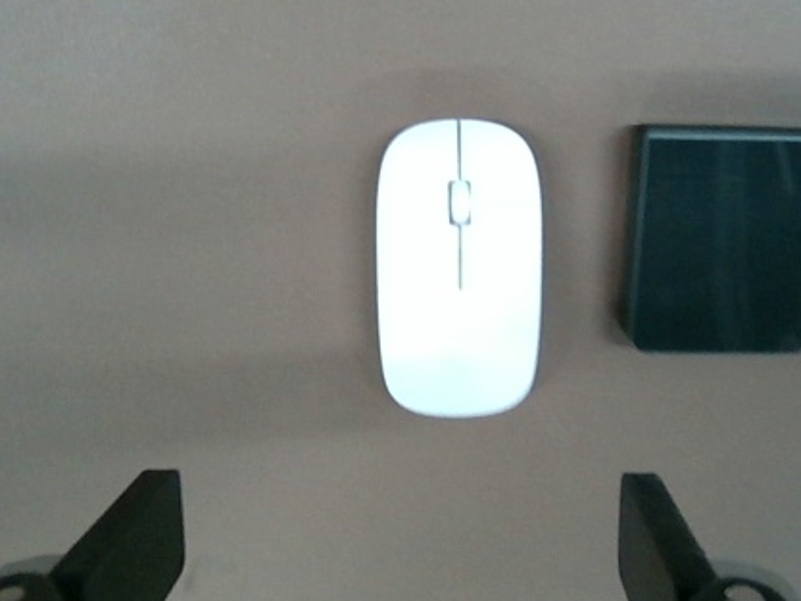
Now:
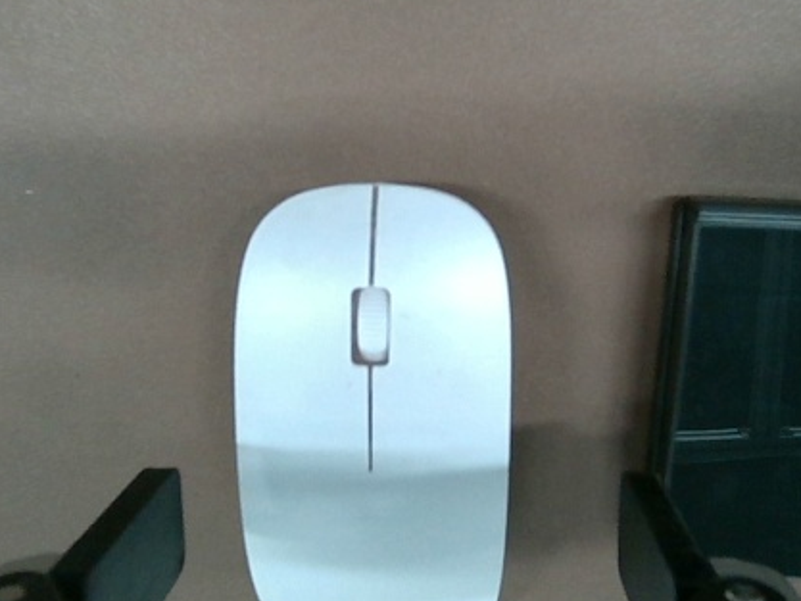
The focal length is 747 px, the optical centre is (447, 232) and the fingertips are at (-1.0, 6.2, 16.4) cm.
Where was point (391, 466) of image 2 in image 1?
[472, 286]
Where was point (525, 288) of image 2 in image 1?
[548, 183]
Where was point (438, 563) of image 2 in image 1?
[499, 350]
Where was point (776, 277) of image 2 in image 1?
[695, 169]
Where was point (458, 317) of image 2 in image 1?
[510, 196]
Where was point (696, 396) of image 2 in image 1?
[649, 242]
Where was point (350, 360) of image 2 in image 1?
[448, 222]
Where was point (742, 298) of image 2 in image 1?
[675, 182]
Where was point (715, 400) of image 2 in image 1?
[660, 244]
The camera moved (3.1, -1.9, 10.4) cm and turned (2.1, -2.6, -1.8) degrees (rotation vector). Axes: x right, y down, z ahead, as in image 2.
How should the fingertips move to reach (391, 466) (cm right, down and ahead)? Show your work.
Match in image 1: (472, 286)
Lens distortion: small
Corrected for the turn = (472, 286) rotated by (-2.1, 2.6, 1.8) degrees = (504, 315)
Parallax in y = 315 - 466 = -151 px
Pixels from centre = 315 - 232 = 83 px
Depth = (focal length * move down - pixels from centre * move ahead) / parallax = (747 * (-1.9) - 83 * 10.4) / (-151) = (-1419.3 - 863.2) / (-151) = -2282.5 / (-151) = 15.1 cm
Right of the camera = (x - centre x) * depth / focal length = (391 - 447) * 15.1 / 747 = -1.1 cm
Down from the camera = (y - centre y) * depth / focal length = (466 - 232) * 15.1 / 747 = 4.7 cm
From the fingertips = (right, down, depth) - fingertips = (-1.1, 4.7, 15.1) - (-1.0, 6.2, 16.4) = (-0.1, -1.5, -1.3) cm
Between the fingers? maybe
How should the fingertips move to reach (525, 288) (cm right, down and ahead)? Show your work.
Match in image 1: (548, 183)
Lens distortion: small
Corrected for the turn = (548, 183) rotated by (-2.1, 2.6, 1.8) degrees = (584, 214)
Parallax in y = 214 - 288 = -74 px
Pixels from centre = 214 - 232 = -18 px
Depth = (focal length * move down - pixels from centre * move ahead) / parallax = (747 * (-1.9) - (-18) * 10.4) / (-74) = (-1419.3 - (-187.2)) / (-74) = -1232.1 / (-74) = 16.6 cm
Right of the camera = (x - centre x) * depth / focal length = (525 - 447) * 16.6 / 747 = 1.7 cm
Down from the camera = (y - centre y) * depth / focal length = (288 - 232) * 16.6 / 747 = 1.2 cm
From the fingertips = (right, down, depth) - fingertips = (1.7, 1.2, 16.6) - (-1.0, 6.2, 16.4) = (2.7, -5.0, 0.2) cm
Between the fingers? no
